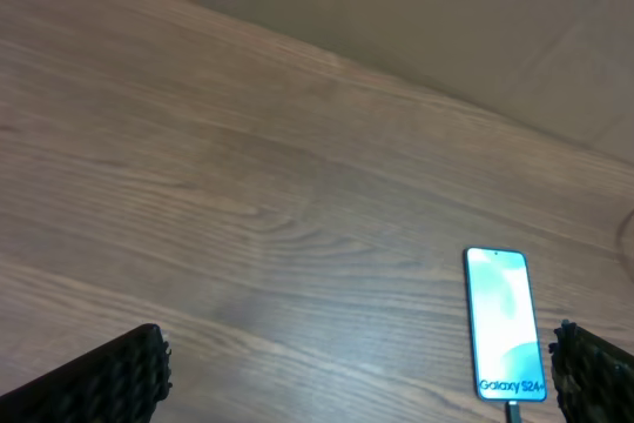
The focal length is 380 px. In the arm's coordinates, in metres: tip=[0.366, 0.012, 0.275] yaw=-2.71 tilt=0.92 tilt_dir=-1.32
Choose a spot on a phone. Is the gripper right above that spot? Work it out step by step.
Phone: at (510, 376)
Going straight down, the gripper lands at: (276, 380)
Offset right in the picture ≈ 0.231 m
Offset up in the picture ≈ 0.005 m
Picture right, in the arm's axes = (cos(yaw), sin(yaw)) = (cos(-2.71), sin(-2.71)) = (-0.908, -0.418)
Picture up, in the arm's axes = (-sin(yaw), cos(yaw)) = (0.418, -0.908)
Move = offset right · picture right + offset up · picture up = 0.231 · (-0.908, -0.418) + 0.005 · (0.418, -0.908) = (-0.208, -0.101) m
Goal = tip + move = (0.366, 0.012) + (-0.208, -0.101) = (0.158, -0.089) m
Length of the move = √((-0.208)² + (-0.101)²) = 0.231 m
Lined up (within 0.02 m)? 0.231 ≥ 0.02, so no
